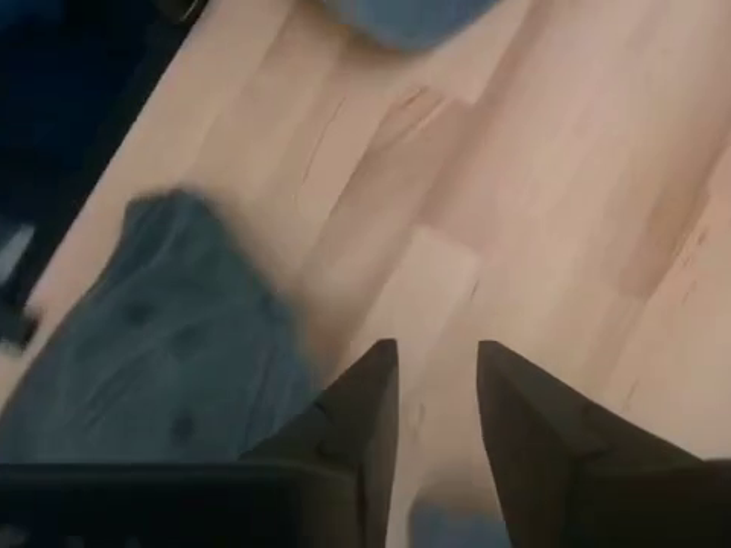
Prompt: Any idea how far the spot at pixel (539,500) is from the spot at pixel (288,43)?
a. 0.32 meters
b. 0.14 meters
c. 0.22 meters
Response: a

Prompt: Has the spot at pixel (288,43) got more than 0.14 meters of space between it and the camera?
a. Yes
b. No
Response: a

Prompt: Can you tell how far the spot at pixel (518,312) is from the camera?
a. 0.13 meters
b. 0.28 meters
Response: b

